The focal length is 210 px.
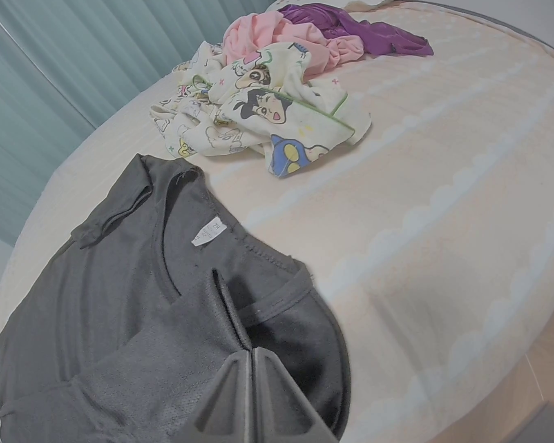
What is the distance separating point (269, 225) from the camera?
161 mm

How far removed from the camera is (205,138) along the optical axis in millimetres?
192

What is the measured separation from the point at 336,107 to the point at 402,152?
0.215ft

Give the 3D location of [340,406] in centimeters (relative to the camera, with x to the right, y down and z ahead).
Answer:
(3.3, 8.6, 7.8)

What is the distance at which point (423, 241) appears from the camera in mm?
120

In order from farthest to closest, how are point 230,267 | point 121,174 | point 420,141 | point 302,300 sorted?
point 121,174 > point 420,141 > point 230,267 > point 302,300

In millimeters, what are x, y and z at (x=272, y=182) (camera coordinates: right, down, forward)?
(-4, -35, 188)

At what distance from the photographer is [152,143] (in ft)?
1.121

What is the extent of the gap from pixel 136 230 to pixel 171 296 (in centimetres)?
10.6

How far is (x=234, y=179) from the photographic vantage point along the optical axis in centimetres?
20.5

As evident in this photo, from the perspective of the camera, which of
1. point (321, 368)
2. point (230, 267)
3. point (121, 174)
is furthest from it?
point (121, 174)

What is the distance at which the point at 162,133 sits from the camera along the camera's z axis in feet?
0.849

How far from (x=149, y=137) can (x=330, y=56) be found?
356 millimetres

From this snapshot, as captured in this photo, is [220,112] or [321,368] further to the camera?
[220,112]

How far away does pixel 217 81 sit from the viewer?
222 mm

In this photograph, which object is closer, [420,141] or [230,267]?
[230,267]

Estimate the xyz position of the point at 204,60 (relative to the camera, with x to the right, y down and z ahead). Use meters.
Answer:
(-0.099, -0.243, 0.264)

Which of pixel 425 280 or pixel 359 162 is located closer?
pixel 425 280

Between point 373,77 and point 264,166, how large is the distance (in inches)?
8.21

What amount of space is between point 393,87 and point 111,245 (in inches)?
15.32

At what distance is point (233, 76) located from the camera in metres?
0.202

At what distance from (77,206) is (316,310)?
0.503m

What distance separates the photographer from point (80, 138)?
3.706ft
